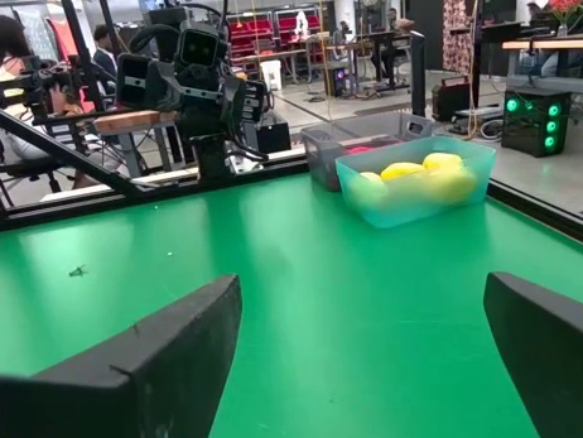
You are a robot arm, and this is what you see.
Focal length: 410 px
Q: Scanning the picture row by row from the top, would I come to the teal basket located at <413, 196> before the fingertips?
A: Yes.
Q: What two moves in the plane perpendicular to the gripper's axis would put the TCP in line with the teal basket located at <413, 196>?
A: Right by 114 mm, down by 97 mm.
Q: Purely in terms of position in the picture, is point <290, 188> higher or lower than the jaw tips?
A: Higher.
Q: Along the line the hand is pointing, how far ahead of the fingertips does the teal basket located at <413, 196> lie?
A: ~419 mm.
